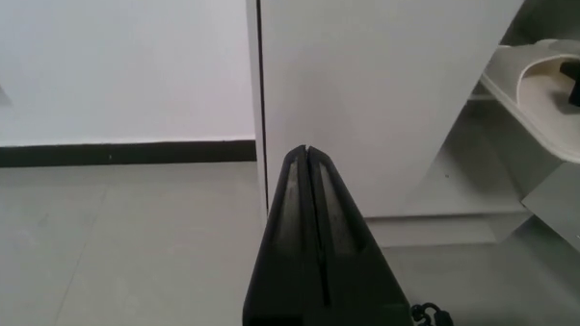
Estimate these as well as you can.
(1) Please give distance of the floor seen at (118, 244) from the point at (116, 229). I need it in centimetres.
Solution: approx. 4.2 cm
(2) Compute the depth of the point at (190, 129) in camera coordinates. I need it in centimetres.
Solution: approx. 75.8 cm
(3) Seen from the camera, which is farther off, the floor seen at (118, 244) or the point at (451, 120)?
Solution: the floor seen at (118, 244)
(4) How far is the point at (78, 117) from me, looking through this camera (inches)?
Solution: approx. 28.0 in
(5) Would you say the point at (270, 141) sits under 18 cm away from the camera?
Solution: no
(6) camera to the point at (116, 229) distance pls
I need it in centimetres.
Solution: approx. 70.3 cm
